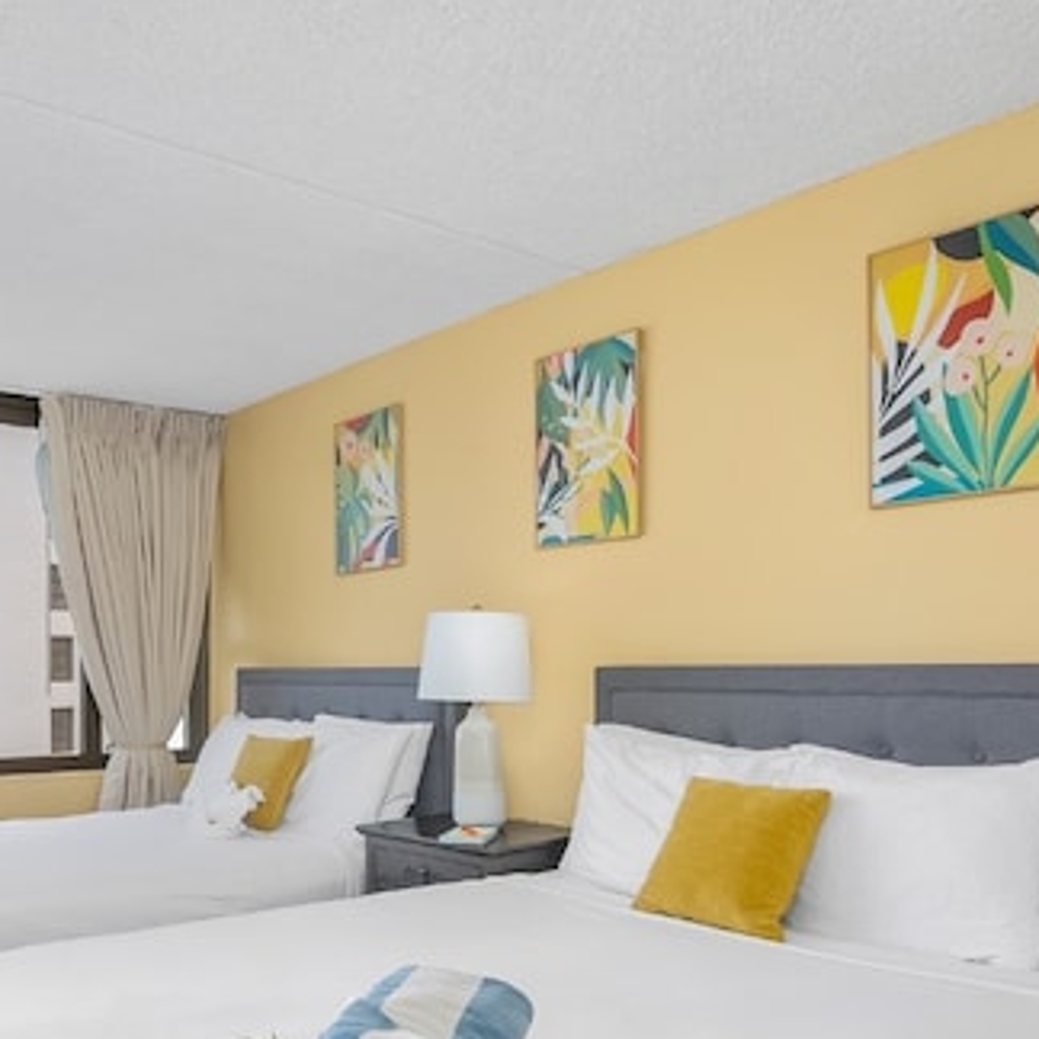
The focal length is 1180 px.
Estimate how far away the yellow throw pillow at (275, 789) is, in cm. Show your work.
Edge pixels: (288, 735), (248, 829)
Real size ≈ 35.5 cm
Size in the image = sqrt((288 - 248)^2 + (829 - 735)^2) = 102 px
Distance from the camera = focal length * real size / size in the image = 1180 * 35.5 / 102 = 410.7 cm
